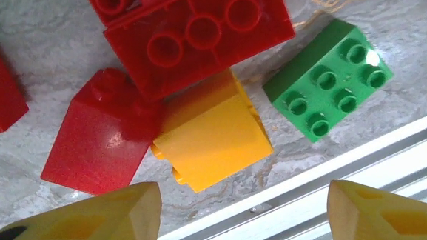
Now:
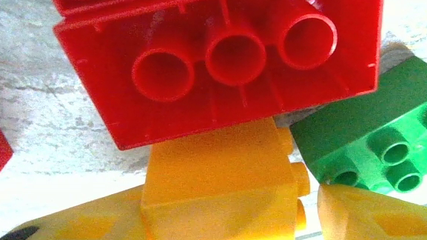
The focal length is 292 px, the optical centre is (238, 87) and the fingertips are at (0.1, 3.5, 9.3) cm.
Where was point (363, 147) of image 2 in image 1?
[306, 83]
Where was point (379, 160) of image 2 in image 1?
[318, 89]
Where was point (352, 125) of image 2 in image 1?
[297, 71]
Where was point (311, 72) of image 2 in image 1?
[252, 32]
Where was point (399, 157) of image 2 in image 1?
[332, 84]
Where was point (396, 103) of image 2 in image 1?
[322, 49]
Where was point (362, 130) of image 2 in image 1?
[303, 71]
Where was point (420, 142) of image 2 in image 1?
[346, 73]
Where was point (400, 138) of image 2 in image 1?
[327, 70]
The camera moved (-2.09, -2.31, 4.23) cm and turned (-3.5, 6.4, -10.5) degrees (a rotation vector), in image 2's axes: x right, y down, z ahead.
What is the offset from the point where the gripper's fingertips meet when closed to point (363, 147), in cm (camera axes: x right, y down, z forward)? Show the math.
Match in image 1: (306, 83)
Lens distortion: small
Without the rotation = (306, 83) rotated by (3.5, -6.4, 10.5) degrees = (274, 75)
Disparity in x = 274 − 363 = -89 px
Pixels from centre = 274 − 238 = 36 px
Depth = (focal length × move right − pixels from centre × move ahead) ÷ disparity = (292 × (-2.09) − 36 × 4.23) ÷ (-89) = (-610.28 − 152.28) ÷ (-89) = -762.56 ÷ (-89) = 8.6 cm
Right of the camera = (x − centre x) × depth ÷ focal length = (363 − 238) × 8.6 ÷ 292 = 3.7 cm
Down from the camera = (y − centre y) × depth ÷ focal length = (147 − 87) × 8.6 ÷ 292 = 1.8 cm
From the fingertips = (right, down, depth) − fingertips = (3.7, 1.8, 8.6) − (0.1, 3.5, 9.3) = (3.6, -1.7, -0.7) cm
Between the fingers? no
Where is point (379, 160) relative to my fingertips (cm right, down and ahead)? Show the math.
Match in image 1: (318, 89)
Lens distortion: small
Without the rotation = (318, 89) rotated by (3.5, -6.4, 10.5) degrees = (284, 83)
Disparity in x = 284 − 379 = -95 px
Pixels from centre = 284 − 238 = 46 px
Depth = (focal length × move right − pixels from centre × move ahead) ÷ disparity = (292 × (-2.09) − 46 × 4.23) ÷ (-95) = (-610.28 − 194.58) ÷ (-95) = -804.86 ÷ (-95) = 8.5 cm
Right of the camera = (x − centre x) × depth ÷ focal length = (379 − 238) × 8.5 ÷ 292 = 4.1 cm
Down from the camera = (y − centre y) × depth ÷ focal length = (160 − 87) × 8.5 ÷ 292 = 2.1 cm
From the fingertips = (right, down, depth) − fingertips = (4.1, 2.1, 8.5) − (0.1, 3.5, 9.3) = (4.0, -1.4, -0.8) cm
Between the fingers? maybe
